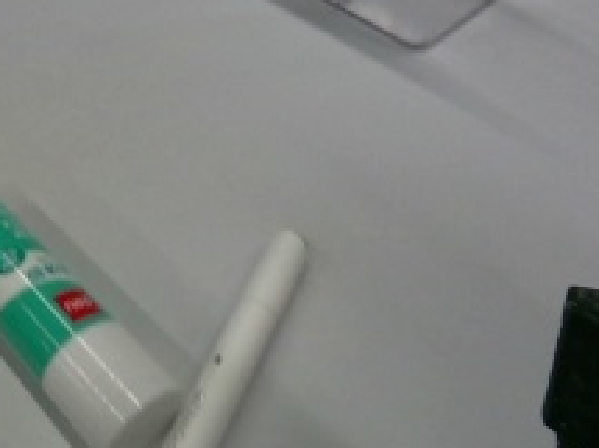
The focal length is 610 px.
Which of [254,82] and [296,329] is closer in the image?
[296,329]

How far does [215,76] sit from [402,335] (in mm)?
125

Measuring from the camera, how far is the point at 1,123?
0.214 meters

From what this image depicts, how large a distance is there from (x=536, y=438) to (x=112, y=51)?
20.3cm

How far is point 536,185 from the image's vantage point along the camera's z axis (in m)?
0.218

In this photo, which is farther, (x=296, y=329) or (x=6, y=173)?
(x=6, y=173)

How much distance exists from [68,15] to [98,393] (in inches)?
7.41

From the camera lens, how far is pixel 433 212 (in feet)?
0.678

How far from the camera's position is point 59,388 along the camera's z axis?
0.446 ft

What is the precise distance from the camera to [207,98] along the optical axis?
0.230 metres

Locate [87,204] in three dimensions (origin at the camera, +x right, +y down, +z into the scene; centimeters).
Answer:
(-7.1, -0.7, 19.5)

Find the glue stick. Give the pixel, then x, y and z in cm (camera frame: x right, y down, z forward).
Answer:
[43,313], at (-6.4, 2.2, 14.2)

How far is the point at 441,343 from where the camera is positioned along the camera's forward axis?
178mm

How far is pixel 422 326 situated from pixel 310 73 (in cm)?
11.3

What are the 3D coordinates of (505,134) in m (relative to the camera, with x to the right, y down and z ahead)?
(0.071, -0.031, 0.232)

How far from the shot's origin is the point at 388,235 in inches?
7.84

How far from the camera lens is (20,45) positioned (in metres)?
0.243

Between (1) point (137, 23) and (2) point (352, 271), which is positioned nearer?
(2) point (352, 271)
